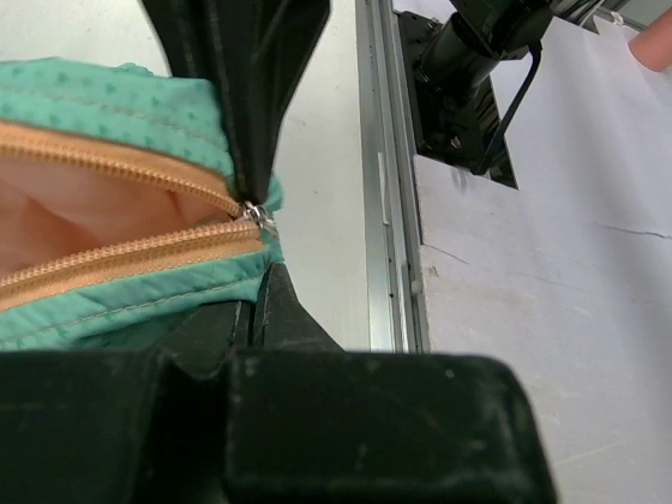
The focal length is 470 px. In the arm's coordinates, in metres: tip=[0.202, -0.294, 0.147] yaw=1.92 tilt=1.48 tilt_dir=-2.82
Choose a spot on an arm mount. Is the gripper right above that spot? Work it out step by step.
Arm mount: pixel (468, 61)
Where the gripper would land: (191, 382)
Gap right in the picture ≈ 0.210 m
Gap up in the picture ≈ 0.287 m
Picture right, in the arm's axes = (cos(yaw), sin(yaw)) = (cos(1.92), sin(1.92)) = (-0.342, 0.940)
Picture up, in the arm's axes = (-sin(yaw), cos(yaw)) = (-0.940, -0.342)
Move = gap right · picture right + gap up · picture up = 0.210 · (-0.342, 0.940) + 0.287 · (-0.940, -0.342) = (-0.342, 0.099) m
New position = tip + move = (0.202, -0.294) + (-0.342, 0.099) = (-0.140, -0.195) m
Length of the move = √((-0.342)² + 0.099²) = 0.356 m
Lined up (within 0.02 m)? 0.356 ≥ 0.02, so no
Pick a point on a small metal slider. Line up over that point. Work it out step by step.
Small metal slider: pixel (255, 215)
Where the gripper would land: (191, 382)
Gap right in the picture ≈ -0.010 m (as if seen from straight overhead; perspective puts the point's pixel right of the landing spot)
Gap up in the picture ≈ 0.002 m
Picture right, in the arm's axes = (cos(yaw), sin(yaw)) = (cos(1.92), sin(1.92)) = (-0.342, 0.940)
Picture up, in the arm's axes = (-sin(yaw), cos(yaw)) = (-0.940, -0.342)
Move = gap right · picture right + gap up · picture up = -0.010 · (-0.342, 0.940) + 0.002 · (-0.940, -0.342) = (0.002, -0.010) m
New position = tip + move = (0.202, -0.294) + (0.002, -0.010) = (0.204, -0.304) m
Length of the move = √(0.002² + (-0.010)²) = 0.010 m
Lined up to begin with (within 0.02 m)? 0.010 < 0.02, so yes
